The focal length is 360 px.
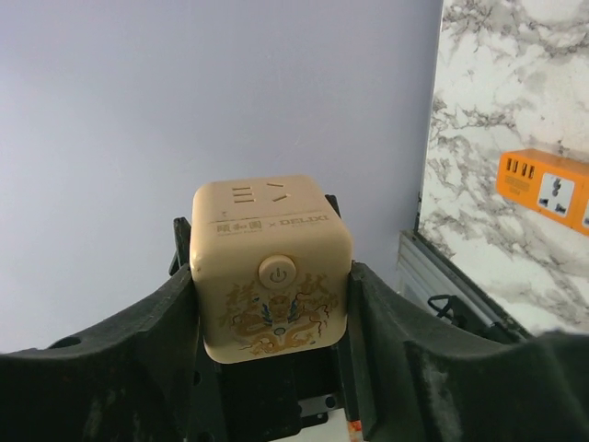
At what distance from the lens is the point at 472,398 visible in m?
0.05

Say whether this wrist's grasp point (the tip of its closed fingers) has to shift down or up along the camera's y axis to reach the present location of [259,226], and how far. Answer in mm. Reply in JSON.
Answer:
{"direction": "up", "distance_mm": 19}

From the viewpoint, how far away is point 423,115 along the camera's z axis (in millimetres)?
637

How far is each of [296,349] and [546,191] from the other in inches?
12.70

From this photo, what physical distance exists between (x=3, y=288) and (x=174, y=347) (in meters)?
0.74

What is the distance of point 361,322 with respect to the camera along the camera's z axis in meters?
0.11

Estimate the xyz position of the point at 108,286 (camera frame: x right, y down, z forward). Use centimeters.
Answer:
(-35.5, 11.9, 67.3)

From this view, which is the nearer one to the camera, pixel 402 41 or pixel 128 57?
pixel 128 57

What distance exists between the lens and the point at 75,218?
23.98 inches

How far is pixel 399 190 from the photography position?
2.278 feet

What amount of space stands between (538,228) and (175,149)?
52.5 centimetres

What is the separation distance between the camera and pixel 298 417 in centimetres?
19.7

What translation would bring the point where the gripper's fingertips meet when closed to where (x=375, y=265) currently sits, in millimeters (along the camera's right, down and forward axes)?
(173, 70, 617)

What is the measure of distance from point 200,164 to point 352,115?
0.27 metres

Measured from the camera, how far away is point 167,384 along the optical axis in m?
0.09

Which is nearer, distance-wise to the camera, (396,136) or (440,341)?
(440,341)

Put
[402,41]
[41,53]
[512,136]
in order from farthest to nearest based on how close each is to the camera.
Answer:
[402,41], [41,53], [512,136]

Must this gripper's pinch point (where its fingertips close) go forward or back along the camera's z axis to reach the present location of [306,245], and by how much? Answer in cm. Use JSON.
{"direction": "back", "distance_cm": 2.8}

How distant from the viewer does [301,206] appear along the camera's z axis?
137mm

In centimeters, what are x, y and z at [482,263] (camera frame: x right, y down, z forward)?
(25.7, 5.6, 49.7)

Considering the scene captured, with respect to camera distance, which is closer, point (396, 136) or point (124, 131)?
point (124, 131)

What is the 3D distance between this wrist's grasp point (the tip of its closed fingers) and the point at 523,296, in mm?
398

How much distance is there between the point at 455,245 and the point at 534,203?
208mm

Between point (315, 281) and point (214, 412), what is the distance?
0.10 meters

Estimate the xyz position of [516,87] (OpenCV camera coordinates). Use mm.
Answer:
(247, -153, 401)

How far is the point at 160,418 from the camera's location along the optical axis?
8.3cm

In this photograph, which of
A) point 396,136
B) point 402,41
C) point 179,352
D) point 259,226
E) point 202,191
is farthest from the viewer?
point 396,136
